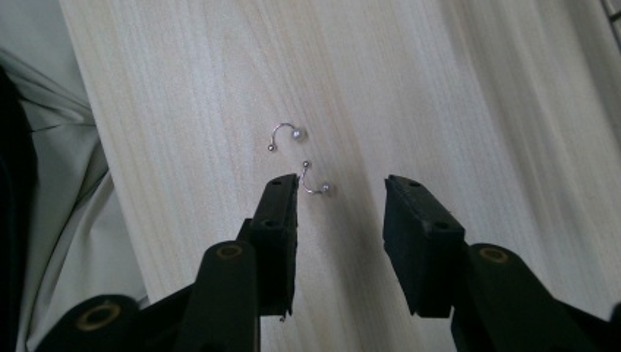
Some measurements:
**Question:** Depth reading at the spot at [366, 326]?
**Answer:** 12.9 cm.

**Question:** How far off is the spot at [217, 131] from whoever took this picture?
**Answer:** 13.4 cm.

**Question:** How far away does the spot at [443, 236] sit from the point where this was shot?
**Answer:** 6.8 cm.

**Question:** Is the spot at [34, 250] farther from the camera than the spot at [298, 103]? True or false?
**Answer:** True.

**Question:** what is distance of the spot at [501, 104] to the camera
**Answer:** 12.2 cm.

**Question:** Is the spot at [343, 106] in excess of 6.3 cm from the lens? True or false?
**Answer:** True.

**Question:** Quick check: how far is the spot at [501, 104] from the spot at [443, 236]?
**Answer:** 8.1 cm.

